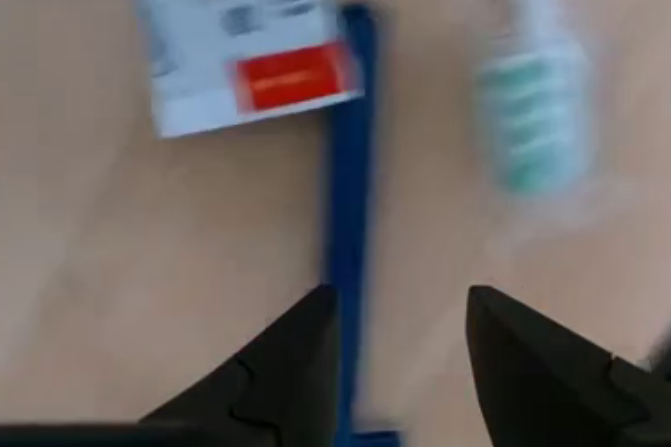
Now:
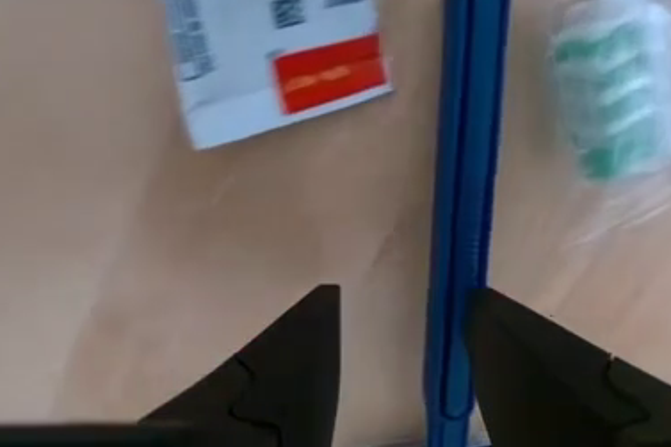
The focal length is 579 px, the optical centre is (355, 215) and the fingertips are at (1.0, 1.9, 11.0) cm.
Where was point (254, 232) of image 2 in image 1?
[208, 214]
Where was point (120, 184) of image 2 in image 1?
[91, 162]
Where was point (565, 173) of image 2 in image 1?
[485, 185]
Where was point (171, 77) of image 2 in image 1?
[144, 72]
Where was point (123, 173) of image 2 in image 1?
[92, 154]
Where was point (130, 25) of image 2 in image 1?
[109, 25]
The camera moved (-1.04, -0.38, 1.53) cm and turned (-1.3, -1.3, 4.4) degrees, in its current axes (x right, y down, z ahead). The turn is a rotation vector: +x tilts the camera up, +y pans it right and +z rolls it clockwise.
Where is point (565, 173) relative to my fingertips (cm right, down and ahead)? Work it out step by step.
Same point in image 1: (485, 185)
Lens distortion: small
Corrected for the turn = (485, 185) rotated by (1.3, 1.3, -4.4) degrees = (496, 161)
Shift in x = 496 - 565 = -69 px
Pixels from centre = 496 - 355 = 141 px
Depth = (focal length · move right - pixels from centre · move ahead) / shift = (579 · (-1.04) - 141 · 1.53) / (-69) = (-602.16 - 215.73) / (-69) = -817.89 / (-69) = 11.9 cm
Right of the camera = (x - centre x) · depth / focal length = (565 - 355) · 11.9 / 579 = 4.3 cm
Down from the camera = (y - centre y) · depth / focal length = (173 - 215) · 11.9 / 579 = -0.9 cm
From the fingertips = (right, down, depth) - fingertips = (4.3, -0.9, 11.9) - (1.0, 1.9, 11.0) = (3.3, -2.8, 0.9) cm
Would the fingertips close on that exact spot? no
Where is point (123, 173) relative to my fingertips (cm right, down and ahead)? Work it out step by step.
Same point in image 1: (92, 154)
Lens distortion: small
Corrected for the turn = (92, 154) rotated by (1.3, 1.3, -4.4) degrees = (103, 161)
Shift in x = 103 - 123 = -20 px
Pixels from centre = 103 - 355 = -252 px
Depth = (focal length · move right - pixels from centre · move ahead) / shift = (579 · (-1.04) - (-252) · 1.53) / (-20) = (-602.16 - (-385.56)) / (-20) = -216.6 / (-20) = 10.8 cm
Right of the camera = (x - centre x) · depth / focal length = (123 - 355) · 10.8 / 579 = -4.3 cm
Down from the camera = (y - centre y) · depth / focal length = (173 - 215) · 10.8 / 579 = -0.8 cm
From the fingertips = (right, down, depth) - fingertips = (-4.3, -0.8, 10.8) - (1.0, 1.9, 11.0) = (-5.3, -2.7, -0.2) cm
Would the fingertips close on that exact spot? no
